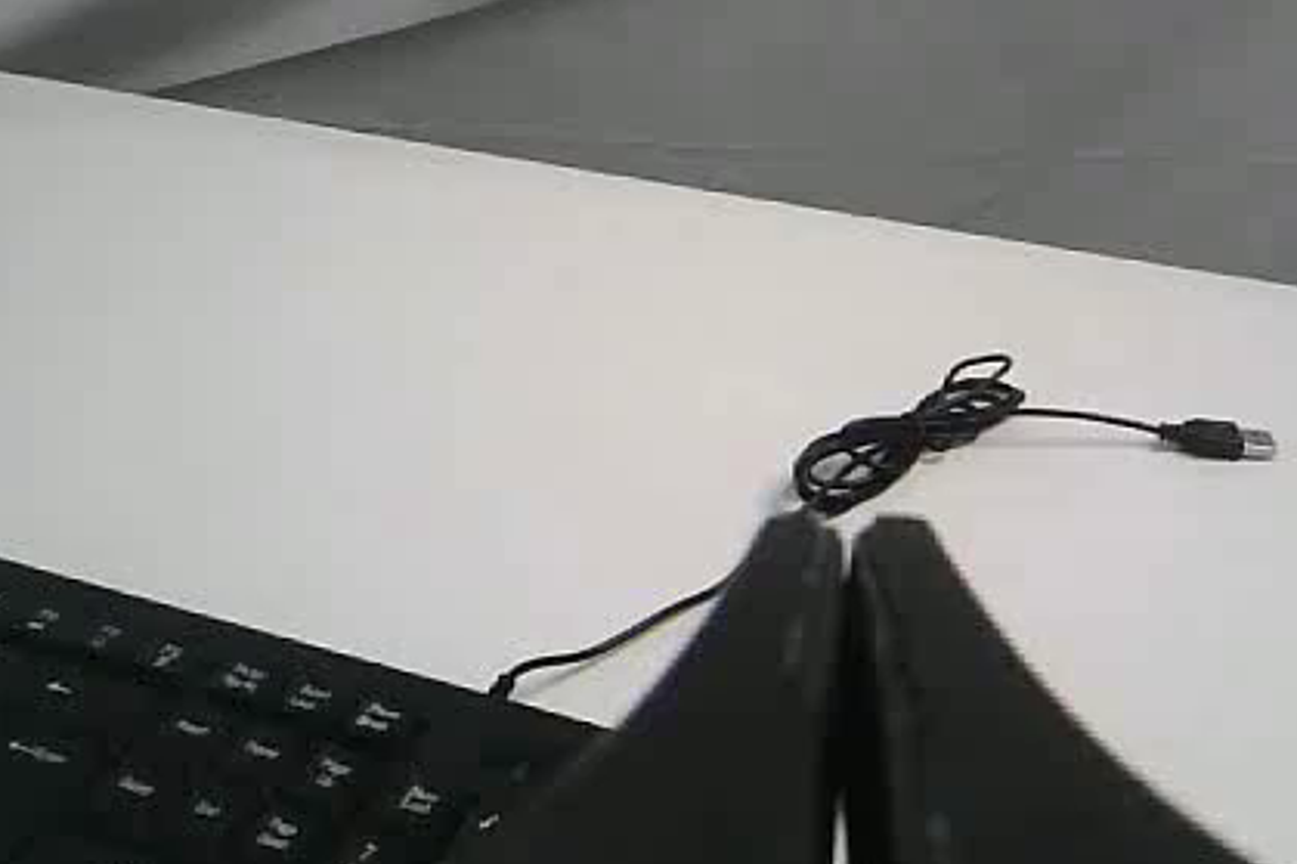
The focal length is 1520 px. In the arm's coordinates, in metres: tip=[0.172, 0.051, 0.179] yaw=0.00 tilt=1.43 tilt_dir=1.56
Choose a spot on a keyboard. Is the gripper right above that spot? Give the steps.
Keyboard: at (116, 797)
Where the gripper would land: below the picture
Offset right in the picture ~ -0.151 m
Offset up in the picture ~ 0.163 m
Picture right, in the arm's axes = (cos(yaw), sin(yaw)) = (cos(0.00), sin(0.00)) = (1.000, 0.000)
Picture up, in the arm's axes = (-sin(yaw), cos(yaw)) = (0.000, 1.000)
Move = offset right * picture right + offset up * picture up = -0.151 * (1.000, 0.000) + 0.163 * (0.000, 1.000) = (-0.151, 0.163) m
Target = tip + move = (0.172, 0.051) + (-0.151, 0.163) = (0.021, 0.214) m
Distance to move = sqrt((-0.151)**2 + 0.163**2) = 0.222 m
Lined up (within 0.02 m)? 0.222 >= 0.02, so no
